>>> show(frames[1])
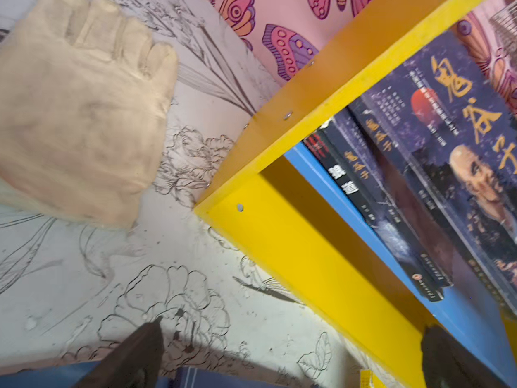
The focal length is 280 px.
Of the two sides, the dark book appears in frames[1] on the right.
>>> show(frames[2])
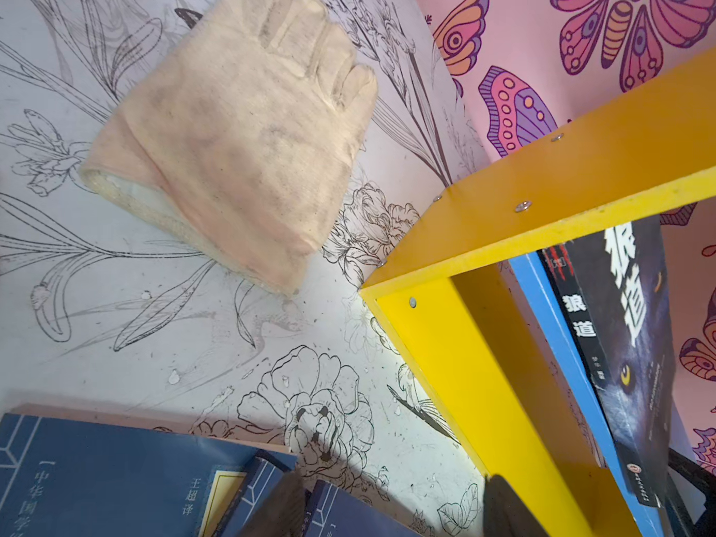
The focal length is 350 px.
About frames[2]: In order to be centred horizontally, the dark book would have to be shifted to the right.
